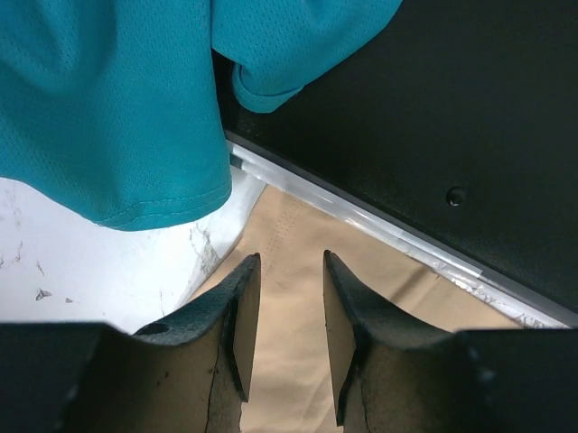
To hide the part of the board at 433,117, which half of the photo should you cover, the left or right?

right

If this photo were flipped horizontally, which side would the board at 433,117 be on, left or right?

left

